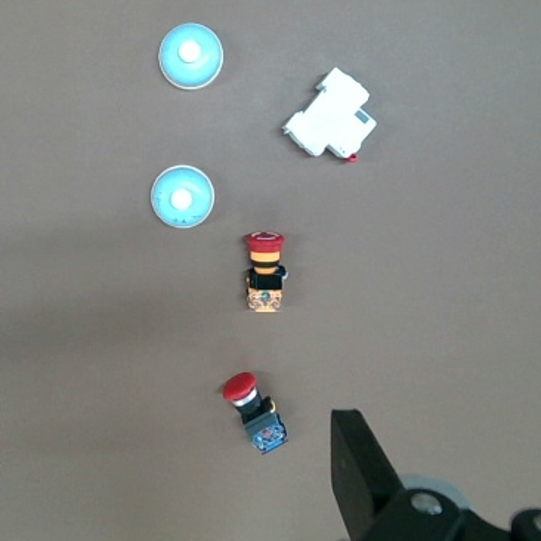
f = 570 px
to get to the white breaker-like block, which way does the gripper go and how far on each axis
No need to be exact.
right: 6 in, up: 4 in and forward: 16 in
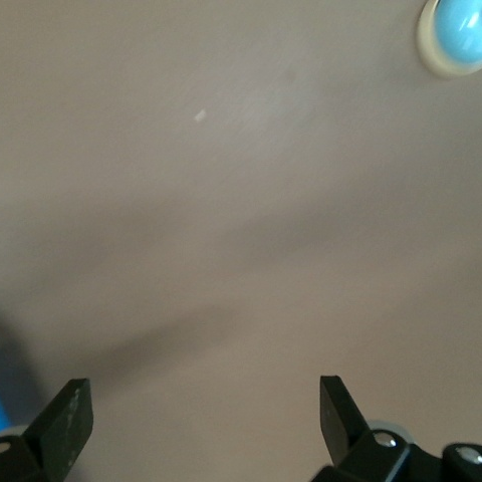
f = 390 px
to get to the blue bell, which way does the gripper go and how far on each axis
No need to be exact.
right: 7 in, up: 7 in and forward: 5 in
